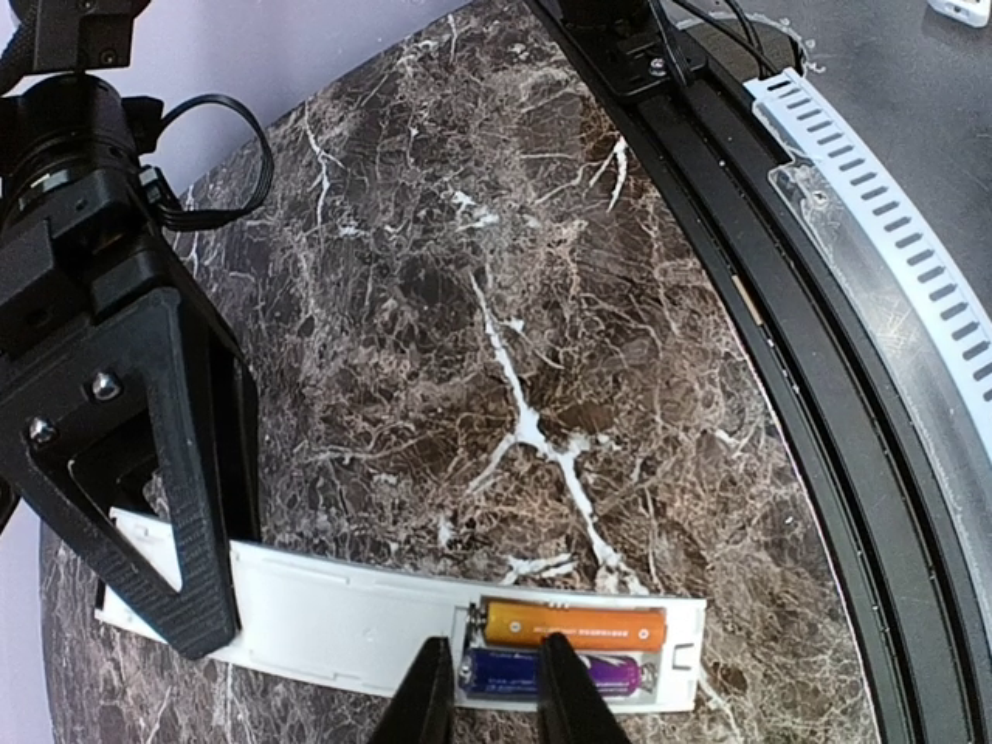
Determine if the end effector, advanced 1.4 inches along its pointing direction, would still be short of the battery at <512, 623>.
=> No.
